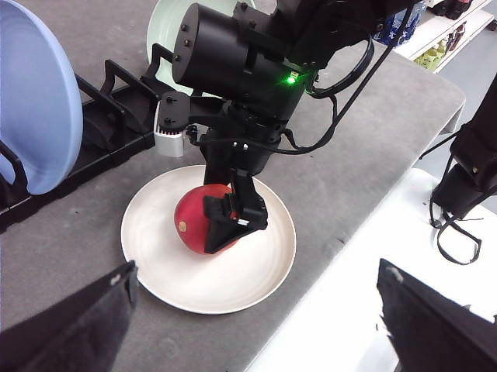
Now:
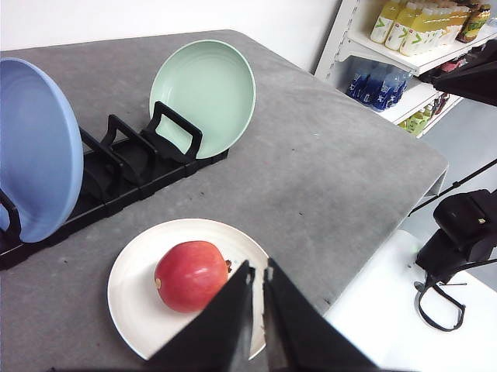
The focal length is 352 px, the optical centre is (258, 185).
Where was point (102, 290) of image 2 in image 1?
[116, 237]
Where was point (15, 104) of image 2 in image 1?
[5, 51]
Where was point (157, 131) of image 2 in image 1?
[157, 76]
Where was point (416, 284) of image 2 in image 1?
[432, 220]
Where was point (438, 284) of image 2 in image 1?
[455, 220]
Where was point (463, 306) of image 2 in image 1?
[480, 240]
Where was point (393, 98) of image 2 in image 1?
[405, 33]
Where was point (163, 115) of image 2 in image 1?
[162, 59]
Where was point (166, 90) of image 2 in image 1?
[163, 30]
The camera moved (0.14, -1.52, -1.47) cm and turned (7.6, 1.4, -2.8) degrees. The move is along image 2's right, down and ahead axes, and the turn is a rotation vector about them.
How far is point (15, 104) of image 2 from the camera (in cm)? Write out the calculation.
In image 1: (5, 51)
Lens distortion: small
Without the rotation = (5, 51) rotated by (-7.6, -1.4, 2.8) degrees = (9, 88)
Disparity in y = 88 - 104 = -16 px
Pixels from centre = 88 - 185 = -97 px
Depth = (focal length * move down - pixels from centre * move ahead) / disparity = (352 * (-1.52) - (-97) * (-1.47)) / (-16) = (-535.04 - 142.59) / (-16) = -677.63 / (-16) = 42.4 cm
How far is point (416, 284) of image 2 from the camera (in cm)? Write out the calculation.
In image 1: (432, 220)
Lens distortion: small
Without the rotation = (432, 220) rotated by (-7.6, -1.4, 2.8) degrees = (422, 276)
Disparity in y = 276 - 284 = -8 px, too small to triangulate
Estimated depth ~ 54.3 cm
